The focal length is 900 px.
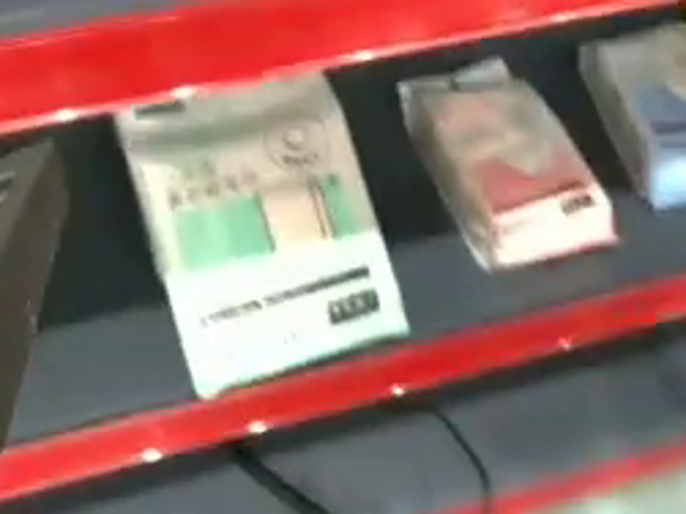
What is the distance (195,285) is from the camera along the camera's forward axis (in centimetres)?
67.4

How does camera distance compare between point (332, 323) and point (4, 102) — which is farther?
point (332, 323)

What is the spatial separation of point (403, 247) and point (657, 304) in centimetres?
23.5

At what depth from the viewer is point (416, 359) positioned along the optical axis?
0.73 metres

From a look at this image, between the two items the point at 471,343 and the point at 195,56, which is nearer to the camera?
the point at 195,56

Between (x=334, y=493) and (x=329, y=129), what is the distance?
492mm

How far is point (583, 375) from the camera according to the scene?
3.791ft

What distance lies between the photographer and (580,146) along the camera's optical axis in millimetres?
861

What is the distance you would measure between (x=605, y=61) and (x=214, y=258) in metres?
0.44

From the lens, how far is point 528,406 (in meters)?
1.14

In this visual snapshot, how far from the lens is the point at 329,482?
41.17 inches

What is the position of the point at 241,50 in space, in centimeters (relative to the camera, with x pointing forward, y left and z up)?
(38.6, 4.3, 8.9)

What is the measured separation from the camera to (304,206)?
705 mm

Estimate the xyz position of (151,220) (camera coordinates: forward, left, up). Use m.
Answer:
(0.677, 0.143, 0.028)

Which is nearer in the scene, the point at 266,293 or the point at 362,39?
the point at 362,39

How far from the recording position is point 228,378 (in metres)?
0.67

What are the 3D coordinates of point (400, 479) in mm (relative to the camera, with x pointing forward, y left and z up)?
(1061, -67, -257)

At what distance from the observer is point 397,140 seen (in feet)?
2.73

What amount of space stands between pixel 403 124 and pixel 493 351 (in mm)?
228

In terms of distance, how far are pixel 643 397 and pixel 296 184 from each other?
0.66m

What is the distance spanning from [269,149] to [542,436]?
23.60 inches
